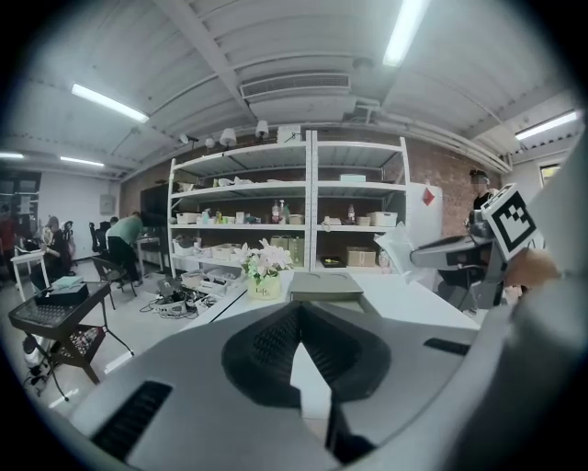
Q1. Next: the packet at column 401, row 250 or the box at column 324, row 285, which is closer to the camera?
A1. the packet

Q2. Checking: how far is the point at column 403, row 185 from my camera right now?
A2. 1.13 m

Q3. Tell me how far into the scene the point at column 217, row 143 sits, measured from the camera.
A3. 2.01 m

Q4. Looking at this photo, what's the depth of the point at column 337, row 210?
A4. 1.87 m

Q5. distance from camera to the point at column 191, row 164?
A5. 1.45 m

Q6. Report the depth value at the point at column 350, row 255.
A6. 1.34 m

